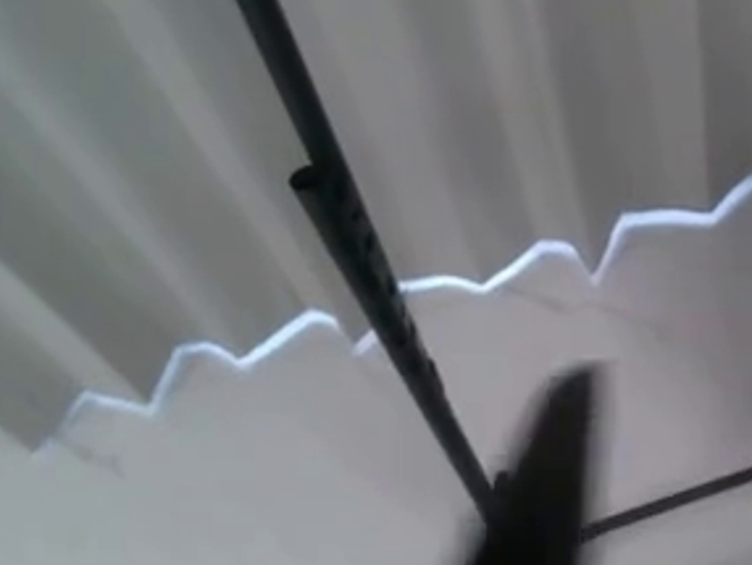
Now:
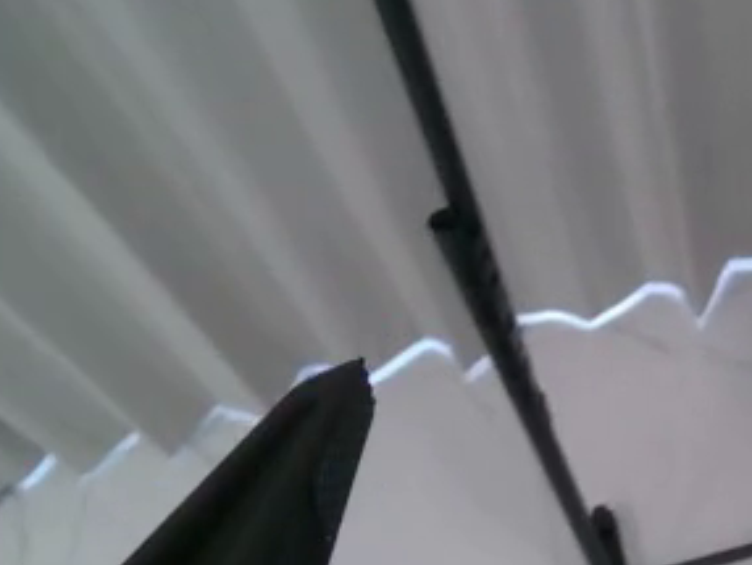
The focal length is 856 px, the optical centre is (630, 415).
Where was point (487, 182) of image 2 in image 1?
[363, 141]
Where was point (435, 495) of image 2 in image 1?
[329, 472]
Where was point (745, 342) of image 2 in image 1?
[641, 298]
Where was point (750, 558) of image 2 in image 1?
[657, 515]
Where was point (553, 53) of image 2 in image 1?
[424, 1]
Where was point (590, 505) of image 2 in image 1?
[490, 474]
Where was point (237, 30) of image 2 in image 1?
out of view
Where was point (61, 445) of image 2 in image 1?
out of view
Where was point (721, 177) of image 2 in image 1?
[608, 129]
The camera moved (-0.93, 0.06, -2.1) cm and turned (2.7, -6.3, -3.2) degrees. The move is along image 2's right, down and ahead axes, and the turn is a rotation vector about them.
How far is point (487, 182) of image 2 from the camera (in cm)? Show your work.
Match in image 1: (363, 141)
Lens distortion: small
Without the rotation = (363, 141) rotated by (-2.7, 6.3, 3.2) degrees = (480, 180)
Disparity in x = 480 − 487 = -7 px, too small to triangulate
Estimated depth ≈ 132.0 cm
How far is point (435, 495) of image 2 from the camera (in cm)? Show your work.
Match in image 1: (329, 472)
Lens distortion: small
Without the rotation = (329, 472) rotated by (-2.7, 6.3, 3.2) degrees = (427, 496)
Disparity in x = 427 − 435 = -8 px, too small to triangulate
Estimated depth ≈ 138.6 cm
